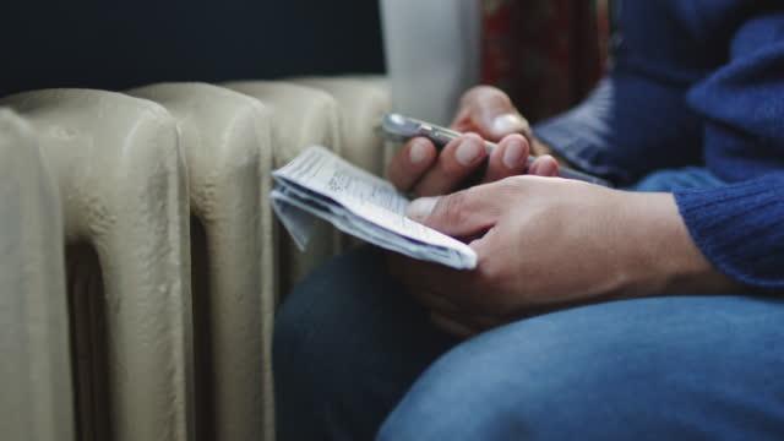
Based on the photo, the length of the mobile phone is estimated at 13.7cm.
